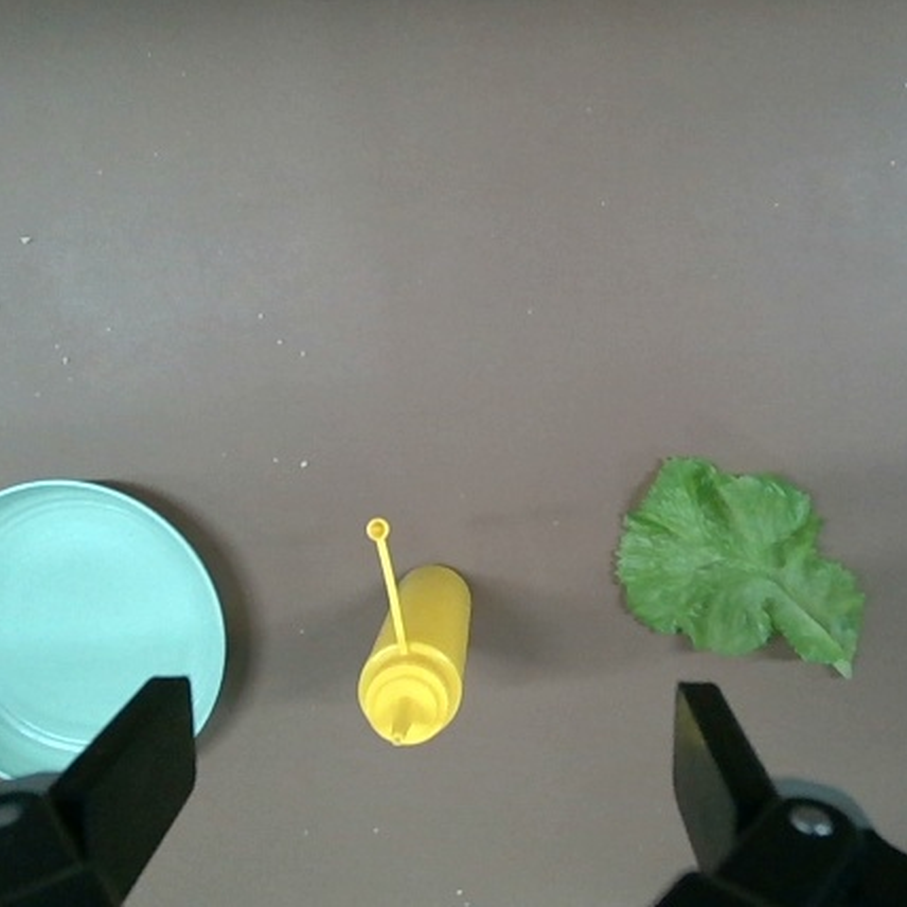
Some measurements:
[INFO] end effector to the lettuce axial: 32.3 centimeters.
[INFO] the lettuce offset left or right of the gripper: Right: 15.2 centimeters.
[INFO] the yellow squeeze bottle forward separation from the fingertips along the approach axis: 19.4 centimeters.
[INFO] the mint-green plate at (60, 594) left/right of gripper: Left.
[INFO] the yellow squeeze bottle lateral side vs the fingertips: Left.
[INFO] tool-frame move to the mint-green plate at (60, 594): Left: 26.4 centimeters, then down: 10.4 centimeters, then forward: 34.9 centimeters.
